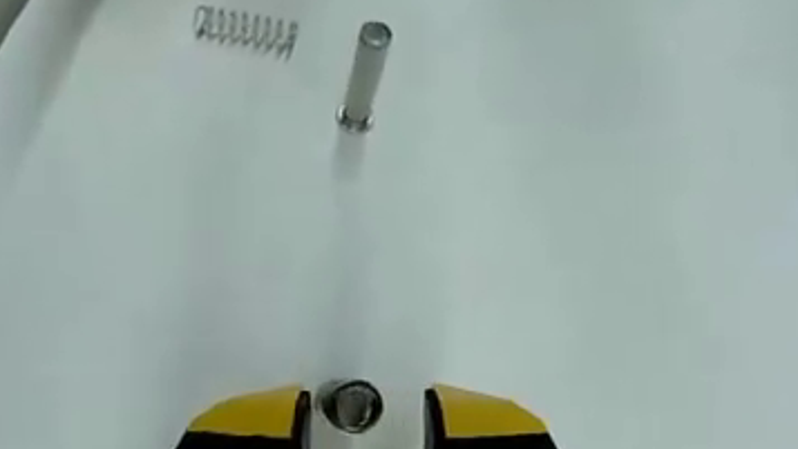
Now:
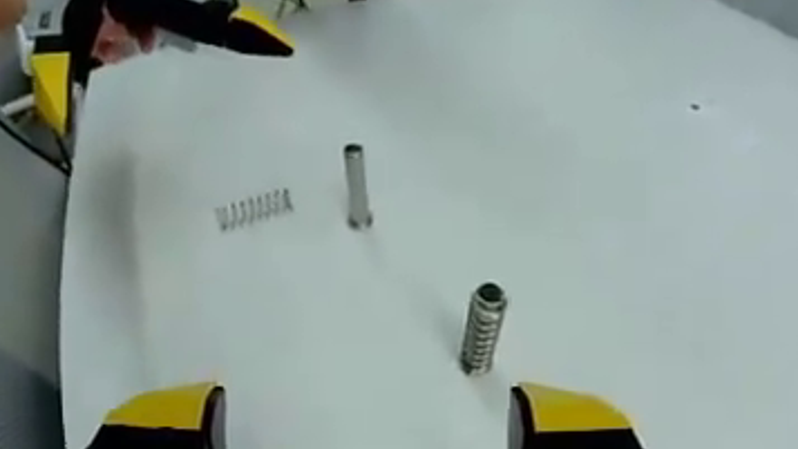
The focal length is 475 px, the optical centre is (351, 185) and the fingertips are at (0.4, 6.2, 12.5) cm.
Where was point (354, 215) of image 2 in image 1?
[349, 109]
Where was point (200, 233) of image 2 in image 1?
[170, 27]
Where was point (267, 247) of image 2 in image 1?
[234, 85]
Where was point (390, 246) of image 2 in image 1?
[367, 170]
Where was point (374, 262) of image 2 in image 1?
[339, 178]
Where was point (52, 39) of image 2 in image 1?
out of view
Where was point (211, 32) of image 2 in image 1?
out of view
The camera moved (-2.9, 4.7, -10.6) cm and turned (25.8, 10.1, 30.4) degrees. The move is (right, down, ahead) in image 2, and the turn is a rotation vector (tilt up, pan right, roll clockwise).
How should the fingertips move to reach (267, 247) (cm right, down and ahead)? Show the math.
Same point in image 1: (234, 85)
Lens distortion: small
Corrected for the turn = (234, 85) rotated by (-25.8, -10.1, -30.4) degrees = (157, 400)
Shift in y = 400 - 247 = 153 px
Pixels from centre = 400 - 185 = 215 px
Depth = (focal length · move down - pixels from centre · move ahead) / shift = (475 · 4.7 - 215 · (-10.6)) / 153 = (2232.5 - (-2279)) / 153 = 4511.5 / 153 = 29.5 cm
Right of the camera = (x - centre x) · depth / focal length = (267 - 351) · 29.5 / 475 = -5.2 cm
Down from the camera = (y - centre y) · depth / focal length = (247 - 185) · 29.5 / 475 = 3.9 cm
From the fingertips = (right, down, depth) - fingertips = (-5.2, 3.9, 29.5) - (0.4, 6.2, 12.5) = (-5.6, -2.3, 17.0) cm
Between the fingers? no
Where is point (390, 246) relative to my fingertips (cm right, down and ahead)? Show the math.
Same point in image 1: (367, 170)
Lens distortion: small
Corrected for the turn = (367, 170) rotated by (-25.8, -10.1, -30.4) degrees = (333, 403)
Shift in y = 403 - 246 = 157 px
Pixels from centre = 403 - 185 = 218 px
Depth = (focal length · move down - pixels from centre · move ahead) / shift = (475 · 4.7 - 218 · (-10.6)) / 157 = (2232.5 - (-2310.8)) / 157 = 4543.3 / 157 = 28.9 cm
Right of the camera = (x - centre x) · depth / focal length = (390 - 351) · 28.9 / 475 = 2.4 cm
Down from the camera = (y - centre y) · depth / focal length = (246 - 185) · 28.9 / 475 = 3.7 cm
From the fingertips = (right, down, depth) - fingertips = (2.4, 3.7, 28.9) - (0.4, 6.2, 12.5) = (2.0, -2.5, 16.4) cm
Between the fingers? no
